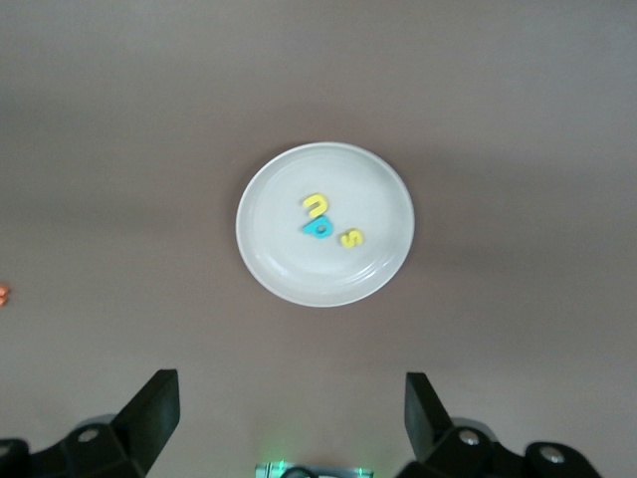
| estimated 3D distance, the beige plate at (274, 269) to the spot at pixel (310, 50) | 243 mm |
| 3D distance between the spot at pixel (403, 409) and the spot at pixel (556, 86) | 462 mm |
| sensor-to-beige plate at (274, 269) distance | 464 mm |
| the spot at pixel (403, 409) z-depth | 568 mm |
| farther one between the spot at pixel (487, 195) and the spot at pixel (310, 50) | the spot at pixel (487, 195) |
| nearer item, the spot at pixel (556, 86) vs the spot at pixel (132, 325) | the spot at pixel (556, 86) |
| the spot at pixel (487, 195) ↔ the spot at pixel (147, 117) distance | 383 mm |
